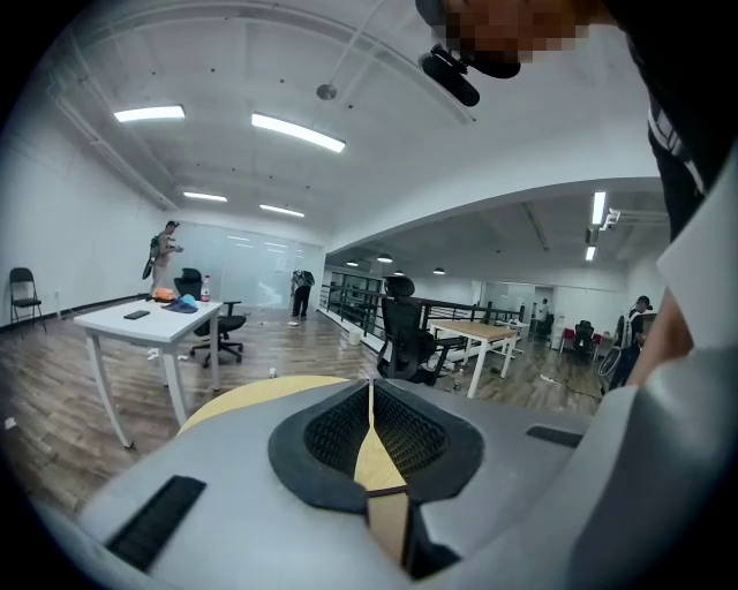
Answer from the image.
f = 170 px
The 3D distance between the table at 231,403 and point 482,198 comes to 235 cm.
The Euclidean distance from point 421,178 to point 233,181 measures 528 cm.
Seen from the camera, the black chair at 404,334 lies at a depth of 132 cm.
